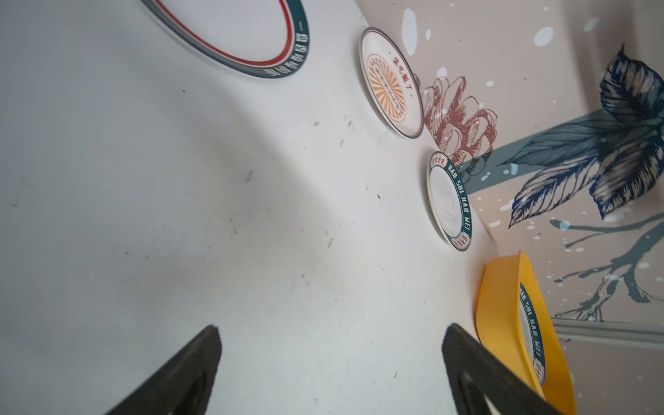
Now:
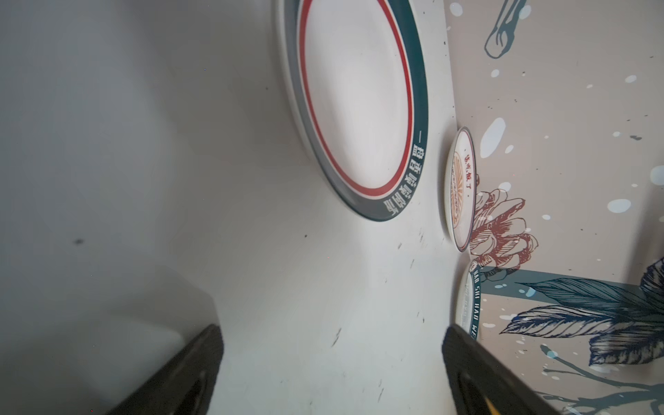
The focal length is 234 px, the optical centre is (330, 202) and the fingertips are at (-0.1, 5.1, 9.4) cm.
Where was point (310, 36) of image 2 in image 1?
out of view
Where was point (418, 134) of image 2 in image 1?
[298, 24]
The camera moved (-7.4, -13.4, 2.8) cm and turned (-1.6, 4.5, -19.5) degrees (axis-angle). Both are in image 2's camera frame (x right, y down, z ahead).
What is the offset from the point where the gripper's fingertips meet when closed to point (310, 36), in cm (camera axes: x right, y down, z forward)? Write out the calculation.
In image 1: out of view, so can't triangulate
Depth by eye ≈ 12.0 cm
Right of the camera ≈ -1.0 cm
Down from the camera ≈ -8.0 cm
Offset = (right, down, depth) − fingertips = (-1.0, -8.0, 12.0) − (-0.1, 5.1, 9.4) = (-0.9, -13.1, 2.6) cm
Between the fingers? no
